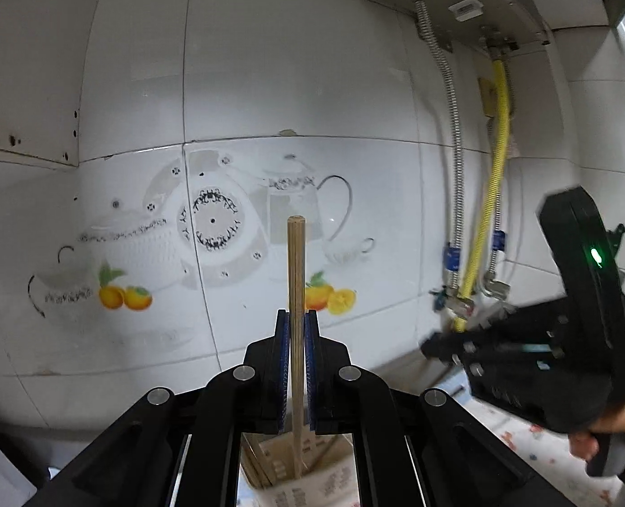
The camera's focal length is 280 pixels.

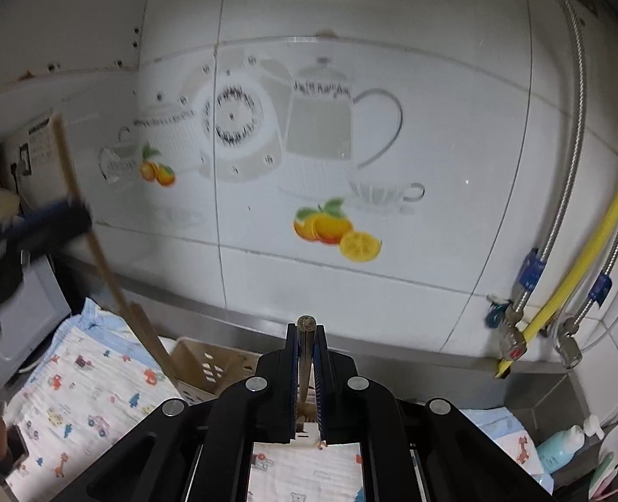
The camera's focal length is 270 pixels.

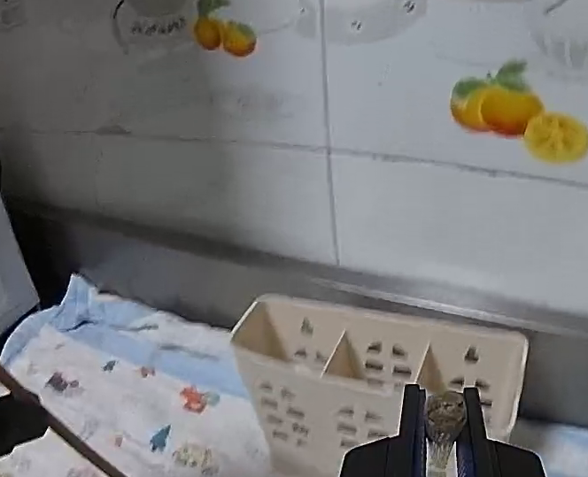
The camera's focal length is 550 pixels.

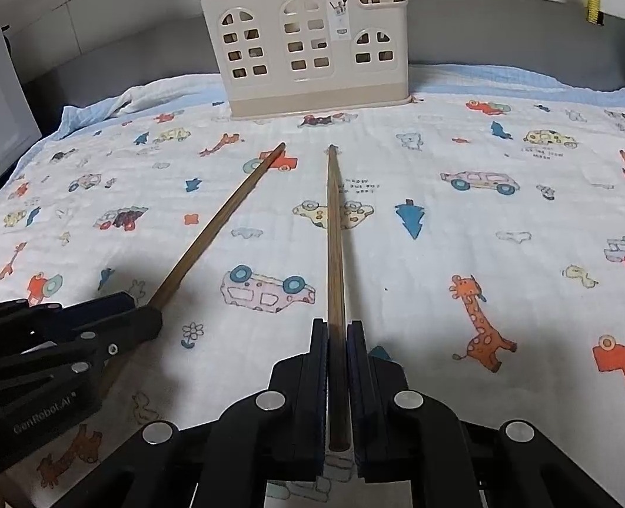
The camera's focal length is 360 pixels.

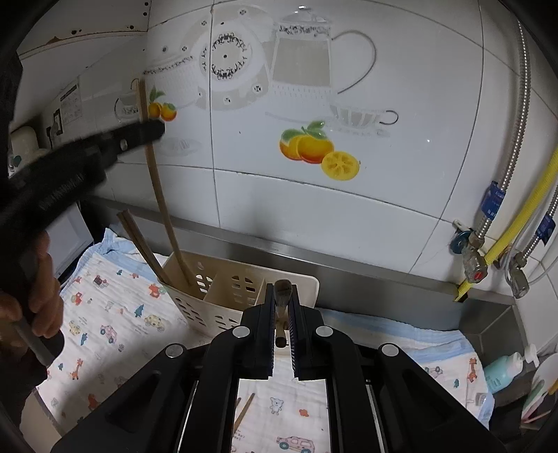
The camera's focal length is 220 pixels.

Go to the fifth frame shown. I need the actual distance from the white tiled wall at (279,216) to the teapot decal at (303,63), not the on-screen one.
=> About 214 millimeters.
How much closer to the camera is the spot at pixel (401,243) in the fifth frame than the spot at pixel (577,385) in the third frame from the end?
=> 110 millimeters.
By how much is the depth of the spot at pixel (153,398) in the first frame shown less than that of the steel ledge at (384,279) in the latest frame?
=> 238 millimeters.
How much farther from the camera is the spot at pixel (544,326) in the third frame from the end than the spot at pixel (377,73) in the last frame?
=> 226 millimeters.
